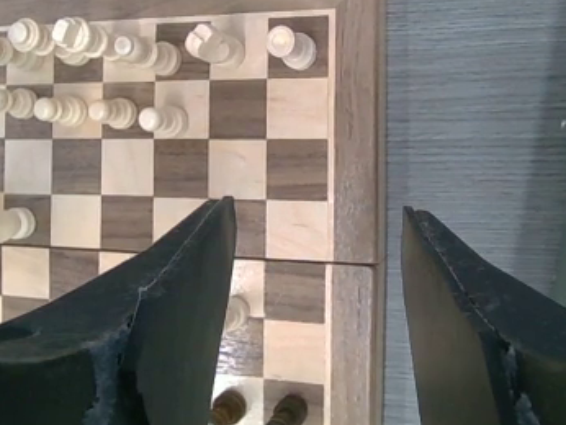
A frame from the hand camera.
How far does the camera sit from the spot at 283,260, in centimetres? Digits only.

31

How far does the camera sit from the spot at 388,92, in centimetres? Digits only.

32

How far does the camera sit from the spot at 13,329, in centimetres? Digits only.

8

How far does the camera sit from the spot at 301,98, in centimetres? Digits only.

30

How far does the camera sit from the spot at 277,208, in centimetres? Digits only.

31

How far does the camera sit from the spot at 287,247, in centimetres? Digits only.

31

